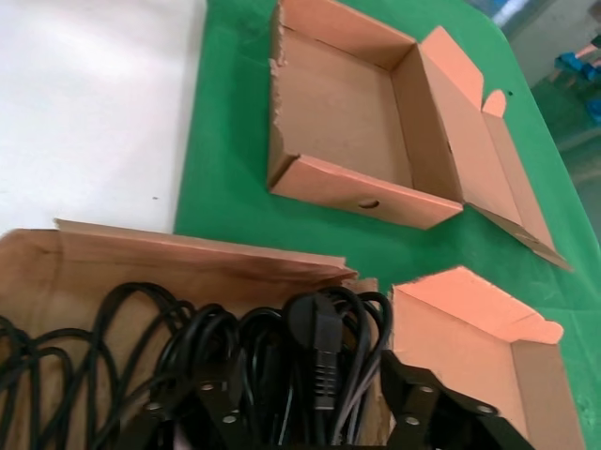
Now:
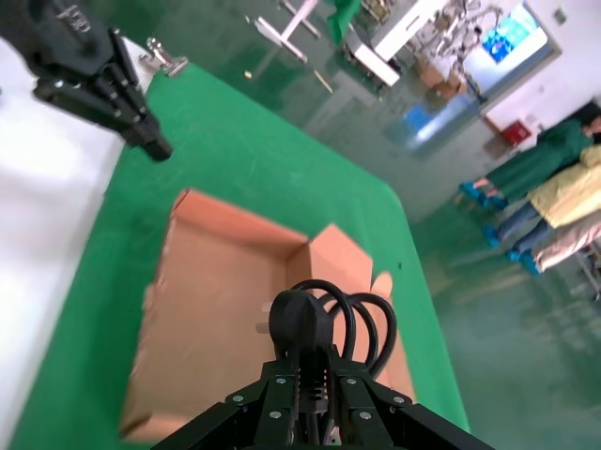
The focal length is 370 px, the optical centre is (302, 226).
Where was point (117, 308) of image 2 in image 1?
[242, 94]
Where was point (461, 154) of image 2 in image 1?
[560, 21]
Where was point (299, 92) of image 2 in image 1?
out of view
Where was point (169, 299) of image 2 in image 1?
[287, 92]
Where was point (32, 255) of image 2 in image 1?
[157, 49]
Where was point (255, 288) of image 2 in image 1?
[366, 93]
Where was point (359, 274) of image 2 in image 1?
[469, 90]
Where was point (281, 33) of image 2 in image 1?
out of view
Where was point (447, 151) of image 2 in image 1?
[541, 19]
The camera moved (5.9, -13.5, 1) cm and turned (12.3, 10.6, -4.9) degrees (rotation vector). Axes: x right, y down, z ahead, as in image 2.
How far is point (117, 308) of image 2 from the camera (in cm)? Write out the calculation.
In image 1: (242, 94)
Lens distortion: small
With the camera's turn undone = (242, 94) rotated by (-12.3, -10.6, 4.9) degrees = (182, 167)
Disparity in y = 167 - 308 = -141 px
Pixels from centre = 167 - 226 = -59 px
Depth = (focal length * move down - pixels from centre * move ahead) / disparity = (370 * (-13.5) - (-59) * 1) / (-141) = (-4995 - (-59)) / (-141) = -4936 / (-141) = 35.0 cm
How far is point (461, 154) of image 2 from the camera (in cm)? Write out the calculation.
In image 1: (560, 21)
Lens distortion: small
With the camera's turn undone = (560, 21) rotated by (-12.3, -10.6, 4.9) degrees = (464, 145)
Disparity in y = 145 - 154 = -9 px, too small to triangulate
Depth ~ 462.3 cm
